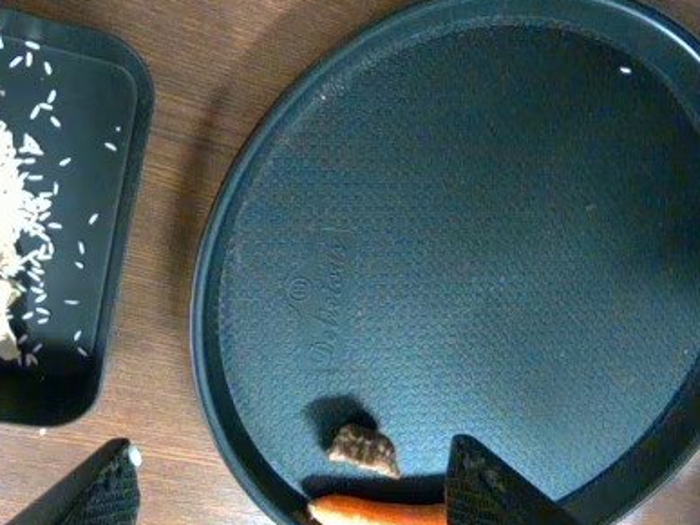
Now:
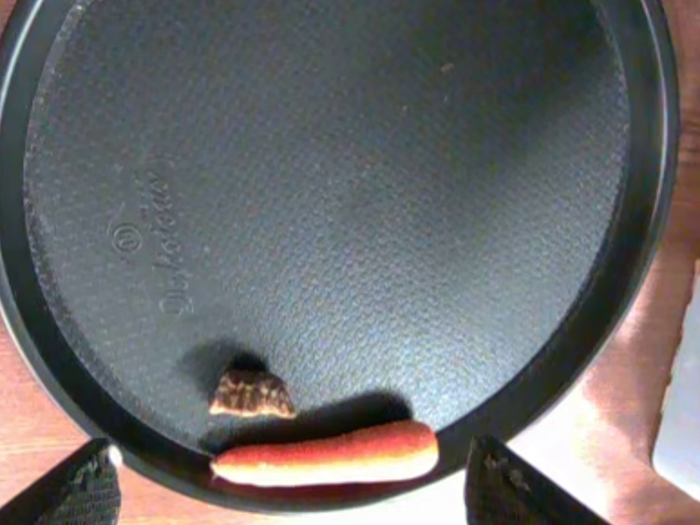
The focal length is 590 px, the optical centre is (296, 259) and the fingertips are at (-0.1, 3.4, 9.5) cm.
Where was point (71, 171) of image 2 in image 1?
[273, 223]
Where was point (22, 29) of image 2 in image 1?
[283, 106]
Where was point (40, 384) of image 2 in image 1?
[198, 398]
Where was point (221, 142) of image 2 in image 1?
[398, 227]
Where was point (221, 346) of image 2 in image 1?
[346, 400]
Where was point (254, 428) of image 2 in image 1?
[360, 480]
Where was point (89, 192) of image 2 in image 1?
[281, 244]
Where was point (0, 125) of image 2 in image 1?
[241, 175]
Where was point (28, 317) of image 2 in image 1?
[205, 337]
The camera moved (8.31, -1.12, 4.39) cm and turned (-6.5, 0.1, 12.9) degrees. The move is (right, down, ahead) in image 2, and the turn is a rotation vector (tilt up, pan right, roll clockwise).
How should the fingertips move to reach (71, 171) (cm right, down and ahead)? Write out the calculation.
In image 1: (273, 223)
Lens distortion: small
Corrected for the turn = (273, 223) rotated by (6.5, -0.1, -12.9) degrees = (257, 162)
Shift in x = 257 − 71 = 186 px
Pixels from centre = 257 − 296 = -39 px
Depth = (focal length × move right − pixels from centre × move ahead) / shift = (590 × 8.31 − (-39) × 4.39) / 186 = (4902.9 − (-171.21)) / 186 = 5074.11 / 186 = 27.3 cm
Right of the camera = (x − centre x) × depth / focal length = (71 − 296) × 27.3 / 590 = -10.4 cm
Down from the camera = (y − centre y) × depth / focal length = (171 − 259) × 27.3 / 590 = -4.1 cm
Offset = (right, down, depth) − fingertips = (-10.4, -4.1, 27.3) − (-0.1, 3.4, 9.5) = (-10.3, -7.5, 17.8) cm
If I closed now, would that point be between the fingertips? no
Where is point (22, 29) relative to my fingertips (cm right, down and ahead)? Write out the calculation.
In image 1: (283, 106)
Lens distortion: small
Corrected for the turn = (283, 106) rotated by (6.5, -0.1, -12.9) degrees = (239, 40)
Shift in x = 239 − 22 = 217 px
Pixels from centre = 239 − 296 = -57 px
Depth = (focal length × move right − pixels from centre × move ahead) / shift = (590 × 8.31 − (-57) × 4.39) / 217 = (4902.9 − (-250.23)) / 217 = 5153.13 / 217 = 23.7 cm
Right of the camera = (x − centre x) × depth / focal length = (22 − 296) × 23.7 / 590 = -11.0 cm
Down from the camera = (y − centre y) × depth / focal length = (29 − 259) × 23.7 / 590 = -9.2 cm
Offset = (right, down, depth) − fingertips = (-11.0, -9.2, 23.7) − (-0.1, 3.4, 9.5) = (-10.9, -12.6, 14.2) cm
If I closed now, would that point be between the fingertips? no
